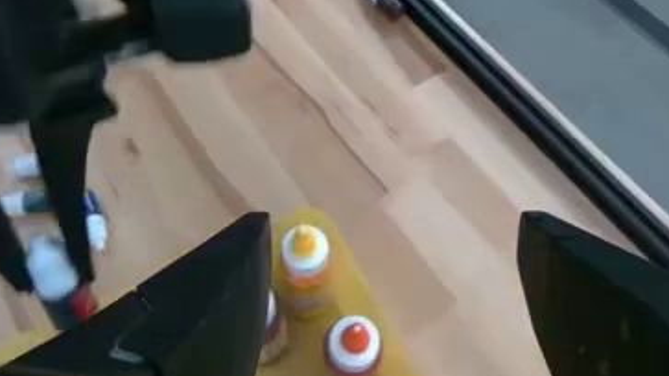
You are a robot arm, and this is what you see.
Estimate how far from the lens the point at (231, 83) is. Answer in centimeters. About 52.1 cm.
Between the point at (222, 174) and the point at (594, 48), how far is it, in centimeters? About 148.0 cm.
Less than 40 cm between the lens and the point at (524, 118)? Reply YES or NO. NO.
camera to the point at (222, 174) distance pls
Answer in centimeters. About 48.2 cm.
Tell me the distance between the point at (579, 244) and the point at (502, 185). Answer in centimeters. About 40.0 cm.
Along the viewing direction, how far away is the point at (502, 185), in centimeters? About 48.0 cm.
